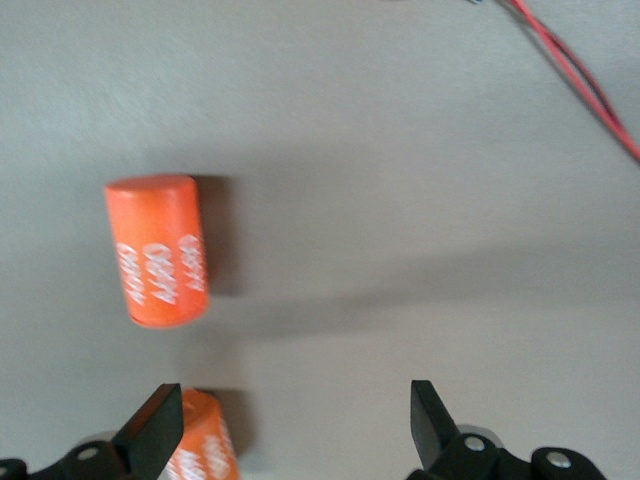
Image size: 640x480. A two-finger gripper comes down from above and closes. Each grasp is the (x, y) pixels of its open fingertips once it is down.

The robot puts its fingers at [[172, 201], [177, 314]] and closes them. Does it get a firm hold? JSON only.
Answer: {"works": false, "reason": "finger_hits_object"}

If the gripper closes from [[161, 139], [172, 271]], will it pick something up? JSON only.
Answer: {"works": false, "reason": "finger_hits_object"}

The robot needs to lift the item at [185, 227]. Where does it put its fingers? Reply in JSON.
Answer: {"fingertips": [[113, 252], [238, 265]]}

